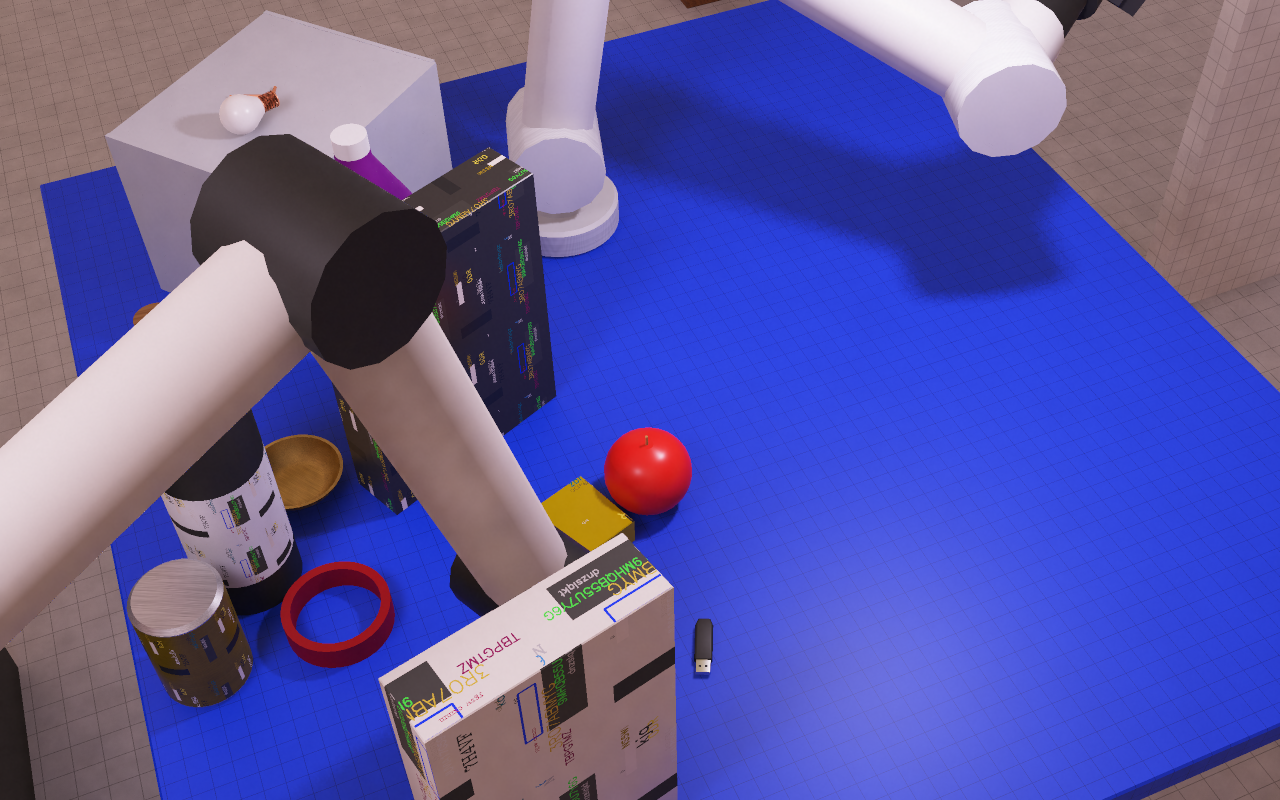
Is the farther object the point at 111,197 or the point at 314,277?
the point at 111,197

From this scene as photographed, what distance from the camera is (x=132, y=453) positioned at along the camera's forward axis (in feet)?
2.09

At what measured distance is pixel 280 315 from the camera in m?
0.67

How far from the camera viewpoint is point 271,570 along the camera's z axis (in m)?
1.19

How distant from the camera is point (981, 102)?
48.65 inches

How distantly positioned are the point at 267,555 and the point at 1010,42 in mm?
773

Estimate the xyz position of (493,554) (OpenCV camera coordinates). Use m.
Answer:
(-0.096, 0.101, 0.927)

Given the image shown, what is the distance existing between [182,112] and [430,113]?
0.24m

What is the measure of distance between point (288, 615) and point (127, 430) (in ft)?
1.90

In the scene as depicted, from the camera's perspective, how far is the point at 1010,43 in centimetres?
123.5

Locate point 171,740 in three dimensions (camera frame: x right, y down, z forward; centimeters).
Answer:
(-37.5, 27.3, 113.7)

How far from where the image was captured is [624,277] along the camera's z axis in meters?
1.50

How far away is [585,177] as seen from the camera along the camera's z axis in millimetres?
1461

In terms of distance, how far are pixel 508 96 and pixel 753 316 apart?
0.49 meters

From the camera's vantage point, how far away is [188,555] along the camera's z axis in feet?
3.87

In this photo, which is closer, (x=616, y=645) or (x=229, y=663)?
(x=616, y=645)
